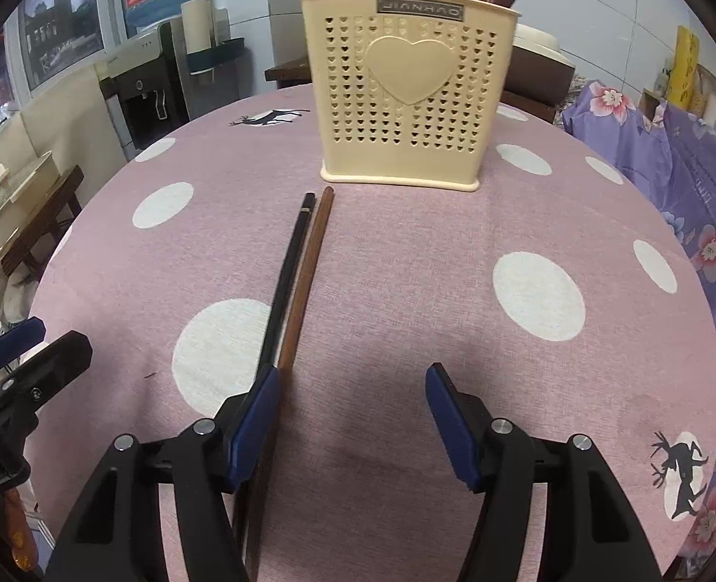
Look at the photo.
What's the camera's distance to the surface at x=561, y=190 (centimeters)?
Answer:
That's 23.9 centimeters.
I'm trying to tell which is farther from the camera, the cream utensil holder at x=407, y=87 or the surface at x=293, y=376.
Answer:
The farther one is the cream utensil holder at x=407, y=87.
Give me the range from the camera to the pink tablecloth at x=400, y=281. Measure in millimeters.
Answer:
About 167 millimeters from the camera.
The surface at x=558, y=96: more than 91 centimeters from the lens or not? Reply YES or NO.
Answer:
NO
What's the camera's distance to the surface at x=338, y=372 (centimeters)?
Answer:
Maybe 13.4 centimeters.
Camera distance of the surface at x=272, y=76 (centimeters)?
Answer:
Around 66.2 centimeters.
